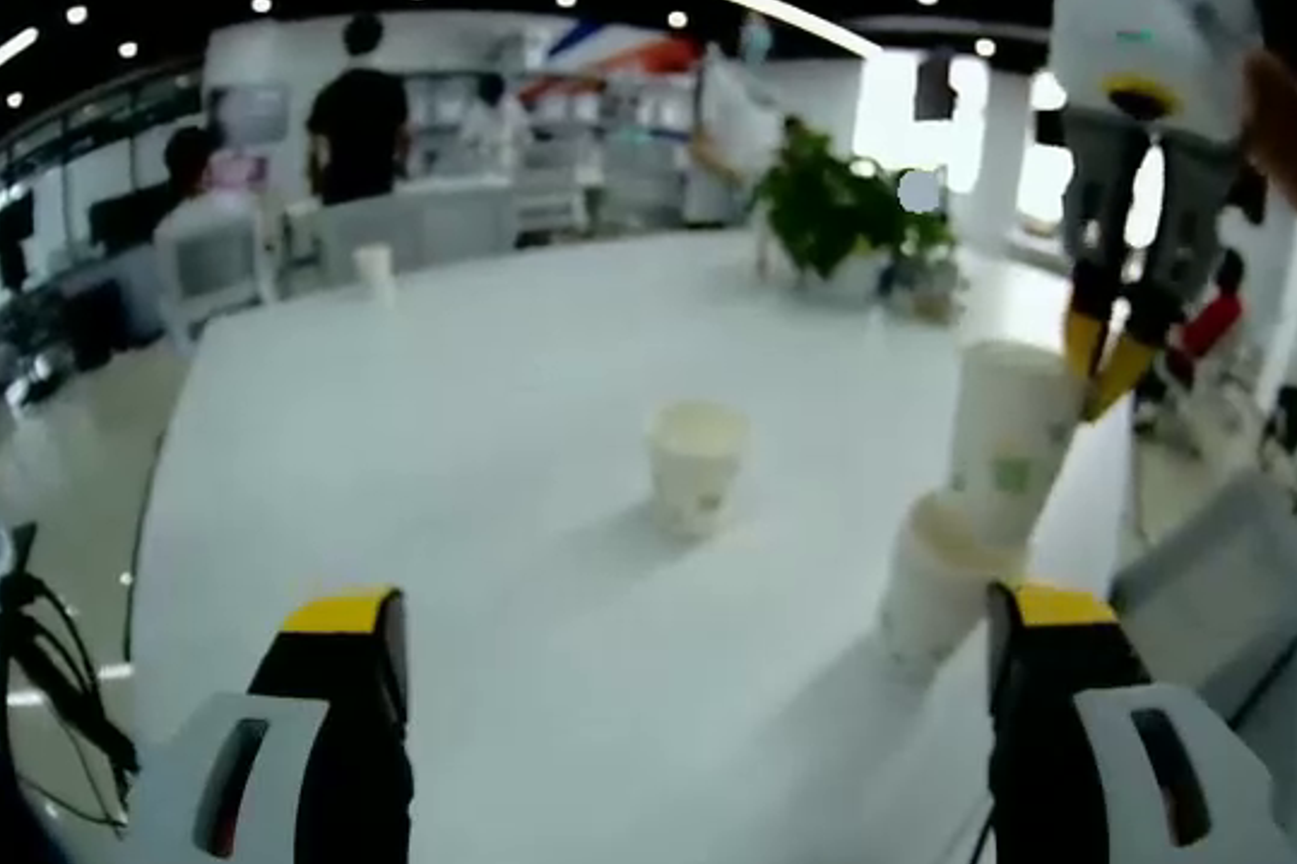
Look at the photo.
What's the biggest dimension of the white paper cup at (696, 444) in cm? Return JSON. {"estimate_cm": 9.8}
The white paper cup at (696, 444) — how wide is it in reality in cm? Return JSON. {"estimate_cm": 5.6}
